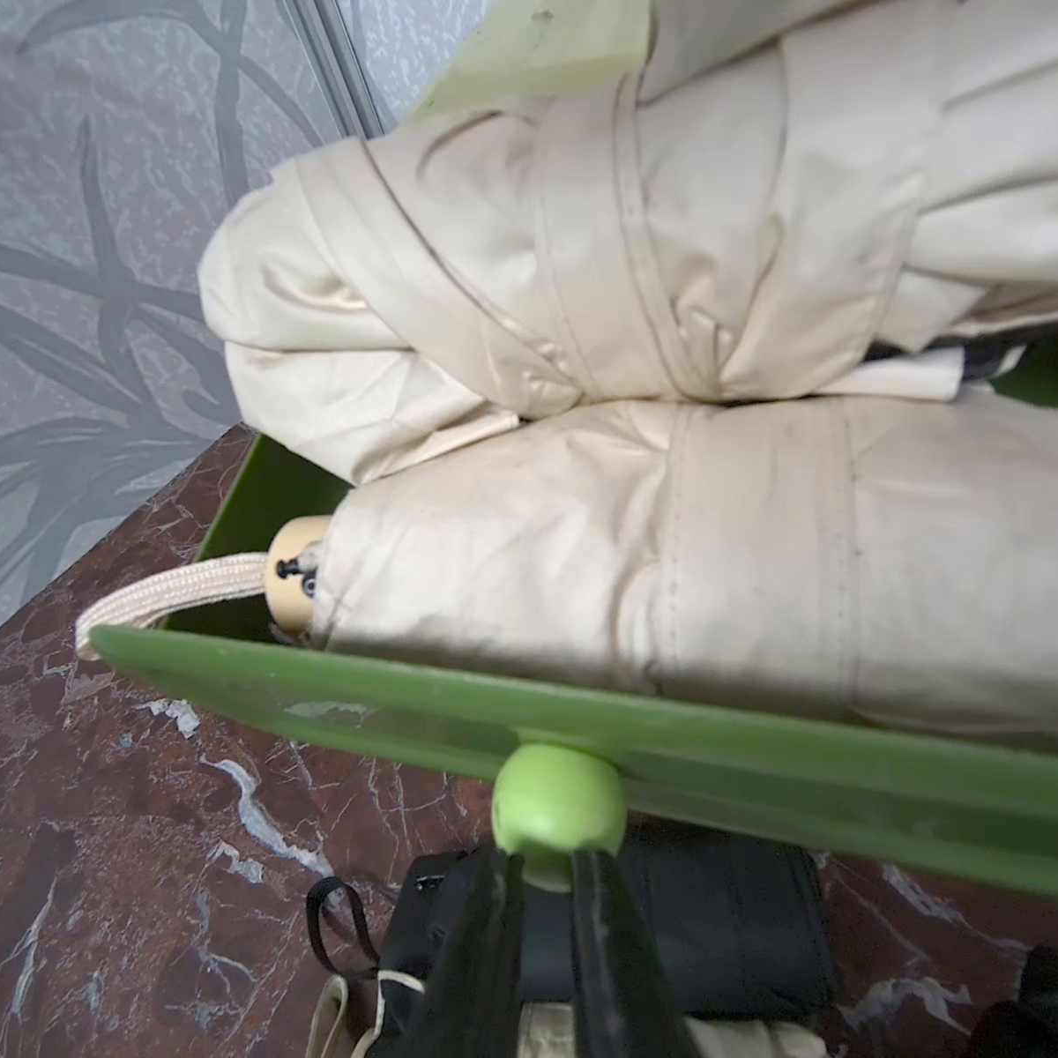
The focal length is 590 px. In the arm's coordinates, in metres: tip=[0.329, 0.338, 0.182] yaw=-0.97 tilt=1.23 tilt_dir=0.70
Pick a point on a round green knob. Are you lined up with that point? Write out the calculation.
Round green knob: at (560, 808)
Where the gripper would land if lowered vertically: (545, 872)
Error right in the picture ≈ 0.005 m
Error up in the picture ≈ 0.005 m
Picture right, in the arm's axes = (cos(yaw), sin(yaw)) = (cos(-0.97), sin(-0.97)) = (0.565, -0.825)
Picture up, in the arm's axes = (-sin(yaw), cos(yaw)) = (0.825, 0.565)
Move = error right * picture right + error up * picture up = 0.005 * (0.565, -0.825) + 0.005 * (0.825, 0.565) = (0.007, -0.001) m
New position = tip + move = (0.329, 0.338) + (0.007, -0.001) = (0.336, 0.337) m
Length of the move = sqrt(0.007^2 + (-0.001)^2) = 0.007 m
Lined up (within 0.02 m)? 0.007 < 0.02, so yes
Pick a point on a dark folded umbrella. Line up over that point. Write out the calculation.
Dark folded umbrella: at (723, 927)
Where the gripper would land if lowered vertically: (545, 872)
Error right in the picture ≈ 0.025 m
Error up in the picture ≈ 0.017 m (measured in the arm's xy plane; from this camera angle, the point appears below the landing spot)
Picture right, in the arm's axes = (cos(yaw), sin(yaw)) = (cos(-0.97), sin(-0.97)) = (0.565, -0.825)
Picture up, in the arm's axes = (-sin(yaw), cos(yaw)) = (0.825, 0.565)
Move = error right * picture right + error up * picture up = 0.025 * (0.565, -0.825) + 0.017 * (0.825, 0.565) = (0.028, -0.011) m
New position = tip + move = (0.329, 0.338) + (0.028, -0.011) = (0.357, 0.327) m
Length of the move = sqrt(0.028^2 + (-0.011)^2) = 0.030 m
Already lined up (within 0.02 m)? 0.030 >= 0.02, so no
